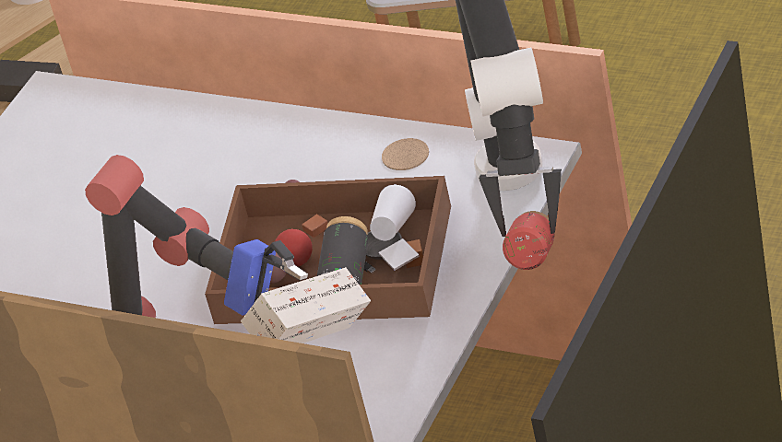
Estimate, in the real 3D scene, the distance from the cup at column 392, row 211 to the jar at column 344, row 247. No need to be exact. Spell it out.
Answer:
twelve centimetres
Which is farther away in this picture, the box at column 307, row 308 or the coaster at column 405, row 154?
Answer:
the coaster
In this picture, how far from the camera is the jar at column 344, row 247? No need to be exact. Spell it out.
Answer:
four hundred seventy-three centimetres
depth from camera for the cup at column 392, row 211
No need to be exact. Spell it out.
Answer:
four hundred seventy-nine centimetres
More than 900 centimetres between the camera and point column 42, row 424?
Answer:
no
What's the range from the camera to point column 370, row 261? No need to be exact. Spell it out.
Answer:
four hundred eighty-three centimetres
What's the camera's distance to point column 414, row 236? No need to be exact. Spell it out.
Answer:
four hundred eighty-six centimetres
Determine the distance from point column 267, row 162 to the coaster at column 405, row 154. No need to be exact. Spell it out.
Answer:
twenty-seven centimetres
